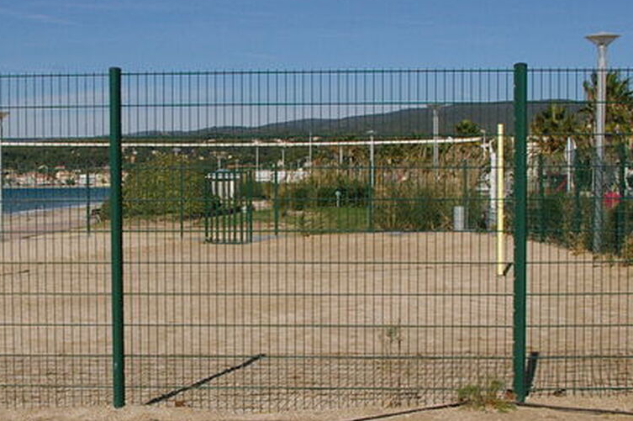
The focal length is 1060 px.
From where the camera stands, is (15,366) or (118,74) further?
(15,366)

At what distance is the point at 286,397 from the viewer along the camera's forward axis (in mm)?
8548

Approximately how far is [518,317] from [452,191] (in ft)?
12.6

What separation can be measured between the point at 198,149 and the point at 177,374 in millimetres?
2040

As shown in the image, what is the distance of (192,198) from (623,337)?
5005 millimetres

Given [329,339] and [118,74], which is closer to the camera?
[118,74]

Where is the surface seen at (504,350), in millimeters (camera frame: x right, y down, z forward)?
(1839, 1393, 10831)

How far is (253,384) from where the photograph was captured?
8943mm

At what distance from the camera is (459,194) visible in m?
11.0

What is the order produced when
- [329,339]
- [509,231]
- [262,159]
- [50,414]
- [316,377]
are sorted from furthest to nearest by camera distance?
[509,231] → [262,159] → [329,339] → [316,377] → [50,414]

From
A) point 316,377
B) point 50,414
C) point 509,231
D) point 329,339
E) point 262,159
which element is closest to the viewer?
point 50,414

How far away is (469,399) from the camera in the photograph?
817 centimetres

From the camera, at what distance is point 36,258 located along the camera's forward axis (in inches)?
549

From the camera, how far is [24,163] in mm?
8457

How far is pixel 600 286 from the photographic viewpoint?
527 inches

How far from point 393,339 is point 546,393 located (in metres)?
2.68

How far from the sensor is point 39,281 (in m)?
16.8

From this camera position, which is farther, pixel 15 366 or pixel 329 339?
pixel 329 339

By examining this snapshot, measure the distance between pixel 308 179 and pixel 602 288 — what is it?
3.77 metres

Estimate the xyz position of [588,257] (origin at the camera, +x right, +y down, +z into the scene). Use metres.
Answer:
(4.13, 0.73, 17.04)

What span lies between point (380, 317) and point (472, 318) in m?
1.08

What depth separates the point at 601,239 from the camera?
41.0 feet

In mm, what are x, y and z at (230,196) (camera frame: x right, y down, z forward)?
(-1451, -241, 17881)
